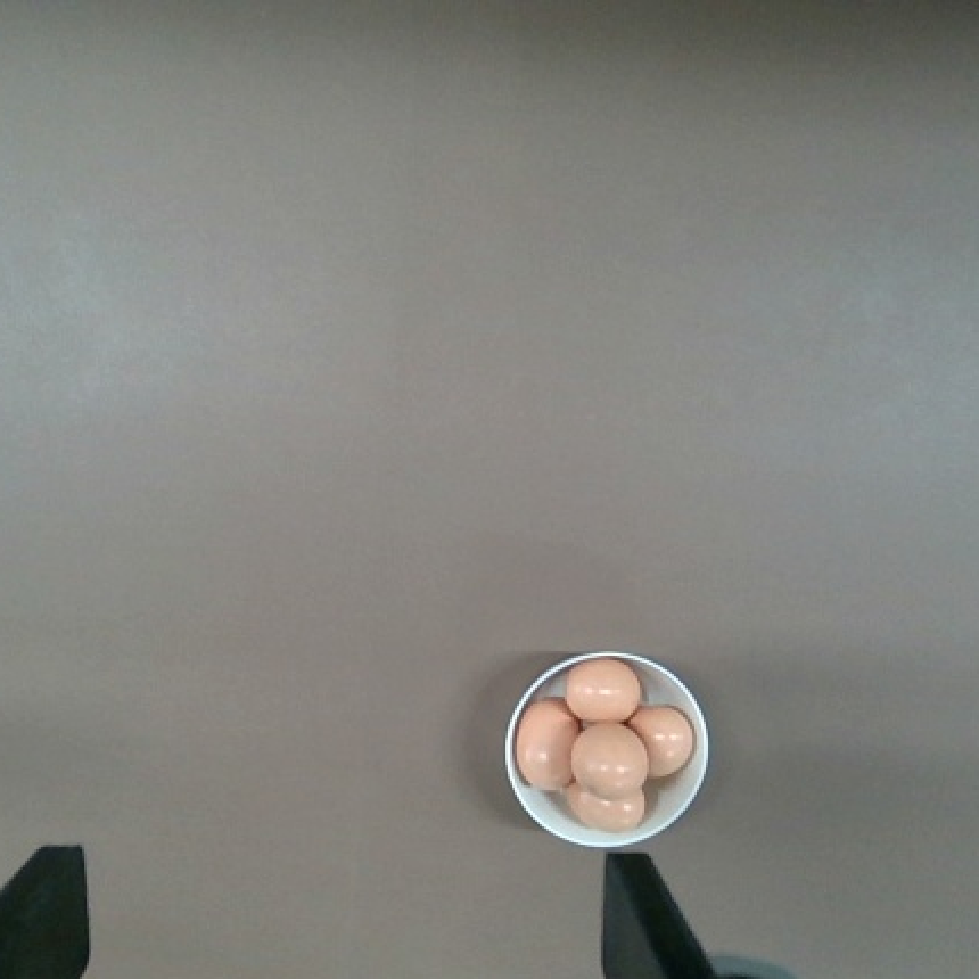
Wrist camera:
(1) which way to nudge the arm for the egg @ <549, 727>, left or right
1. left
2. right
Solution: 2
(2) Sideways, where's the bowl @ <665, 688> compared to the fingertips?
1. left: 7 inches
2. right: 7 inches
Solution: 2
(3) How far forward until the jaws are level with the bowl @ <665, 688>?
1. 10 inches
2. 14 inches
Solution: 2
(4) Distance from the jaw tips to the egg @ <549, 727> along the approach axis?
1. 23 inches
2. 14 inches
Solution: 2
